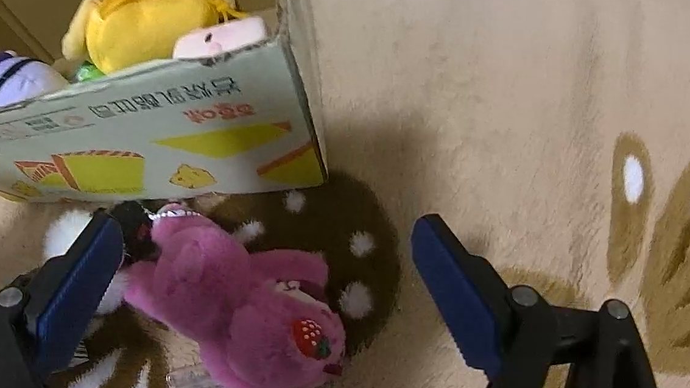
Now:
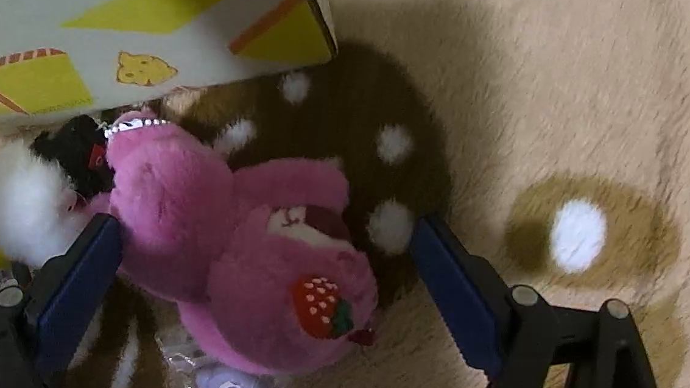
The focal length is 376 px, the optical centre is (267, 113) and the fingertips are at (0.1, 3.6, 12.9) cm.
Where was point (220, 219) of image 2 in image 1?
[243, 281]
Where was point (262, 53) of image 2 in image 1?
[278, 177]
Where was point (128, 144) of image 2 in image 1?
[174, 226]
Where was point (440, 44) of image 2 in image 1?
[400, 175]
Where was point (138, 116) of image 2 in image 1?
[180, 207]
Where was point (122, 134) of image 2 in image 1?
[169, 219]
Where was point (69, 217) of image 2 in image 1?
[118, 273]
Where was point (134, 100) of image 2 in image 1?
[173, 196]
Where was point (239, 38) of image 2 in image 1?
[265, 166]
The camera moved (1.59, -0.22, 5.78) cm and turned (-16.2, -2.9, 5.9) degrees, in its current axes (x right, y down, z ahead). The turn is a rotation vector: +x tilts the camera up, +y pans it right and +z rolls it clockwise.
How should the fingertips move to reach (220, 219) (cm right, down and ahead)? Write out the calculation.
Same point in image 1: (243, 281)
Lens distortion: small
Corrected for the turn = (243, 281) rotated by (16.2, 2.9, -5.9) degrees = (274, 166)
Disparity in x = 274 - 220 = 54 px
Pixels from centre = 274 - 267 = 7 px
Depth = (focal length * move right - pixels from centre * move ahead) / disparity = (376 * 1.59 - 7 * 5.78) / 54 = (597.84 - 40.46) / 54 = 557.38 / 54 = 10.3 cm
Right of the camera = (x - centre x) * depth / focal length = (220 - 267) * 10.3 / 376 = -1.3 cm
Down from the camera = (y - centre y) * depth / focal length = (219 - 113) * 10.3 / 376 = 2.9 cm
From the fingertips = (right, down, depth) - fingertips = (-1.3, 2.9, 10.3) - (0.1, 3.6, 12.9) = (-1.4, -0.7, -2.6) cm
Is that point where the fingertips would close? maybe
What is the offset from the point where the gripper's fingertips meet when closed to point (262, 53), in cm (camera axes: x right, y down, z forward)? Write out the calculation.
Same point in image 1: (278, 177)
Lens distortion: small
Corrected for the turn = (278, 177) rotated by (16.2, 2.9, -5.9) degrees = (298, 68)
Disparity in x = 298 - 262 = 36 px
Pixels from centre = 298 - 267 = 31 px
Depth = (focal length * move right - pixels from centre * move ahead) / disparity = (376 * 1.59 - 31 * 5.78) / 36 = (597.84 - 179.18) / 36 = 418.66 / 36 = 11.6 cm
Right of the camera = (x - centre x) * depth / focal length = (262 - 267) * 11.6 / 376 = -0.2 cm
Down from the camera = (y - centre y) * depth / focal length = (53 - 113) * 11.6 / 376 = -1.9 cm
From the fingertips = (right, down, depth) - fingertips = (-0.2, -1.9, 11.6) - (0.1, 3.6, 12.9) = (-0.3, -5.5, -1.3) cm
Is that point where the fingertips would close? no
